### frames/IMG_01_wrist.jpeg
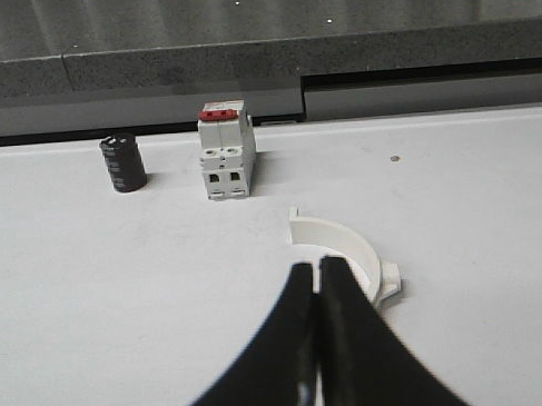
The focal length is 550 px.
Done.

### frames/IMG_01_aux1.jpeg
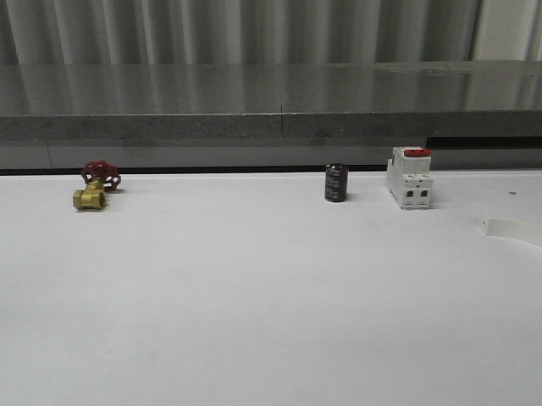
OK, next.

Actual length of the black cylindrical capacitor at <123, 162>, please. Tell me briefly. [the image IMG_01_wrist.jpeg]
I'd guess 53 millimetres.
